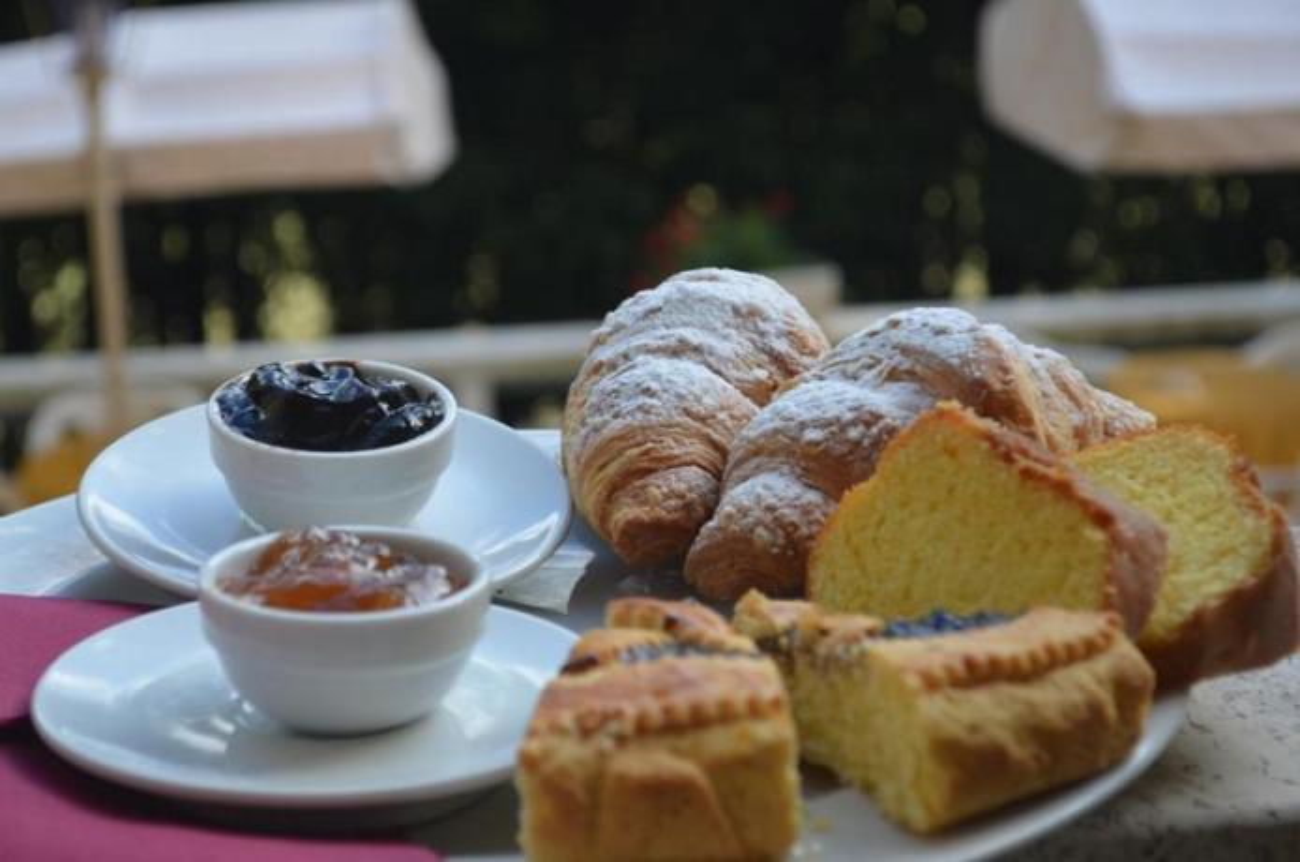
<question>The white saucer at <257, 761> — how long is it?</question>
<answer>12.4 cm</answer>
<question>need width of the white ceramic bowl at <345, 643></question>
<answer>6.6 cm</answer>
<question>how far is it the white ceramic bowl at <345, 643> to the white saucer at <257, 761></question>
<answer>3.7 cm</answer>
